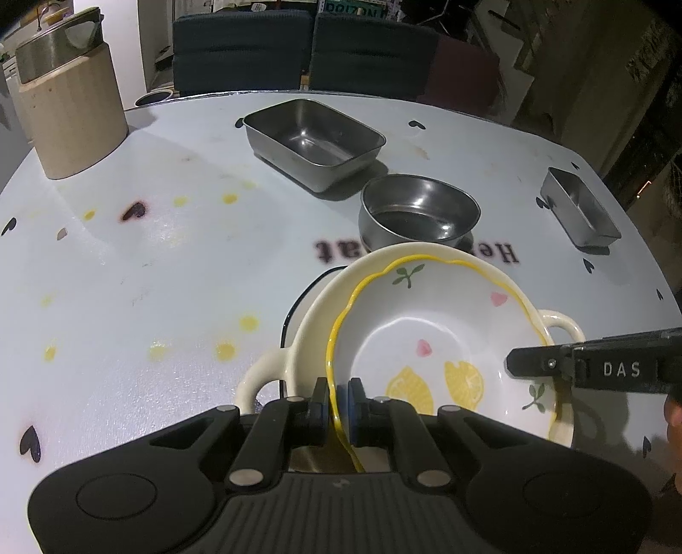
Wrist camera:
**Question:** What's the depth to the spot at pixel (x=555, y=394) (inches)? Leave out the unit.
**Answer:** 6.4

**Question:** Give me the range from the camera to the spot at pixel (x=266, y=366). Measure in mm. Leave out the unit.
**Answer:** 144

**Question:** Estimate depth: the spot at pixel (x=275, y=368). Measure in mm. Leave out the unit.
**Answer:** 145

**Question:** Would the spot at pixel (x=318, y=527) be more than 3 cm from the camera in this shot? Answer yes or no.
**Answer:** Yes.

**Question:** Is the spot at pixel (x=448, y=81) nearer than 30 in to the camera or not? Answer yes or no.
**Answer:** No.

